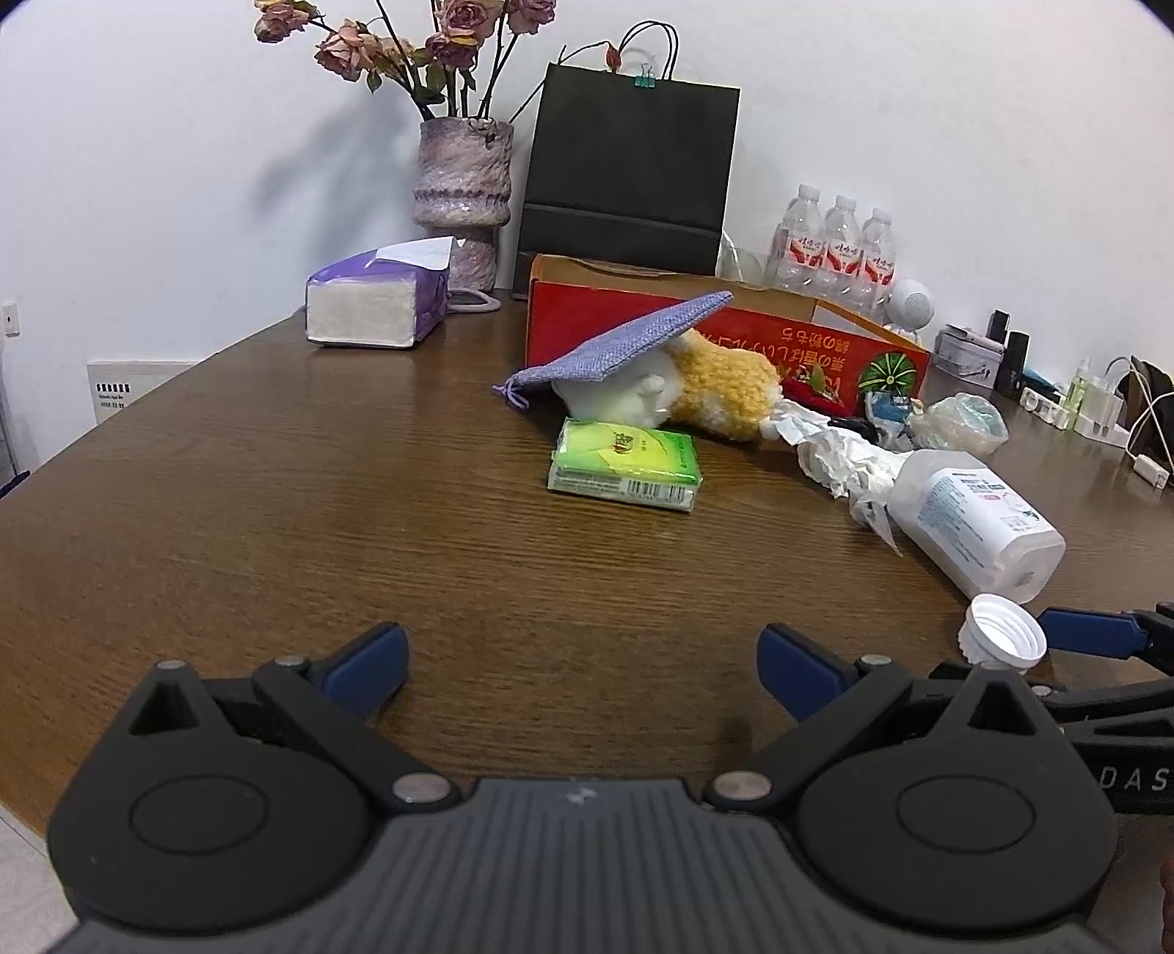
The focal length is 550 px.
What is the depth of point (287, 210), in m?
0.71
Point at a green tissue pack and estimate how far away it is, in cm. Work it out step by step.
Location: (613, 461)
Edges: (553, 452), (700, 475)
Apparent size = sqrt((700 - 553)**2 + (475 - 452)**2) = 149 px
True size ~ 6.7 cm
Distance = focal length * true size / apparent size = 550 * 6.7 / 149 = 24.7 cm
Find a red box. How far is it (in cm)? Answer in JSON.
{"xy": [577, 299], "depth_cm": 35.2}
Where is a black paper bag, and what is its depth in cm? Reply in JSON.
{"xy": [629, 164], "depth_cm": 60.0}
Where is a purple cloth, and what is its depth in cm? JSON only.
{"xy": [605, 352], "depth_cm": 25.6}
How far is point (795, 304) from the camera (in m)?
0.58
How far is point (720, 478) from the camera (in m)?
0.28
